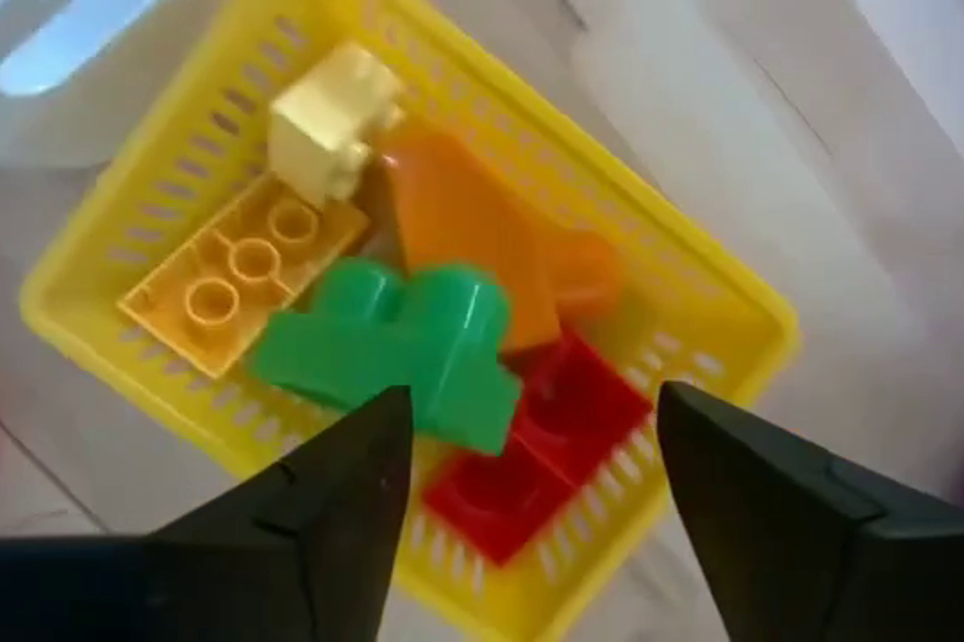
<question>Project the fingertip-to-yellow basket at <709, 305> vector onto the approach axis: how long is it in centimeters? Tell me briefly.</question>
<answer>5.4 centimeters more.</answer>
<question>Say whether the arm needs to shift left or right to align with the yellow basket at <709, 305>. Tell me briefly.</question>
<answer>From what I can see, right.</answer>
